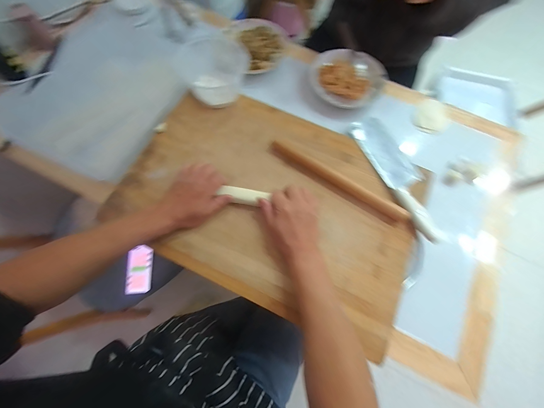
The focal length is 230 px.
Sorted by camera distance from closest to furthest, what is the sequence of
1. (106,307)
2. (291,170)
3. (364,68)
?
(291,170) < (364,68) < (106,307)

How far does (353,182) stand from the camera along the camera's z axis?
0.47m

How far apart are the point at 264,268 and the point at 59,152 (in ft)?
1.60

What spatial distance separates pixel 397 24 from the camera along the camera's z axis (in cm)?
65.8

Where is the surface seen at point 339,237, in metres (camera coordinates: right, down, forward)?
(0.126, 0.063, 0.432)

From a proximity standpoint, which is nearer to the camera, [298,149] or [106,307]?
[298,149]

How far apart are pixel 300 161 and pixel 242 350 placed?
420 millimetres

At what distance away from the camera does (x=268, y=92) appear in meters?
0.57

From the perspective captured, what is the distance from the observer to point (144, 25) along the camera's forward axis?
585 millimetres

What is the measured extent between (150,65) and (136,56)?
0.116ft

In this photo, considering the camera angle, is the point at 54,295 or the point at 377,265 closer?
the point at 54,295

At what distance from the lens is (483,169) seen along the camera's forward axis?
0.50 meters

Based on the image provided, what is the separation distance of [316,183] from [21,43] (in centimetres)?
77.6

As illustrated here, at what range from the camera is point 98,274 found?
0.36 meters

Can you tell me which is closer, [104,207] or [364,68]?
[104,207]

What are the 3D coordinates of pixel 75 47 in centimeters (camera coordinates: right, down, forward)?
(-44.0, -34.9, 51.6)

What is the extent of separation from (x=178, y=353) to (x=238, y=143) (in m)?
0.42

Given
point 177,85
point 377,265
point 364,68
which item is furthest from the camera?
point 364,68

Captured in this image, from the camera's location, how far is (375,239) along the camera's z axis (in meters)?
0.43

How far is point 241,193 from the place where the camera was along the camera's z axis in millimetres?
426

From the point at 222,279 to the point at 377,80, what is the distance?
582mm

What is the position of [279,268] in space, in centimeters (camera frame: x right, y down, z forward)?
(1.3, 11.5, 41.2)

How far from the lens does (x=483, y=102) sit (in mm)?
938
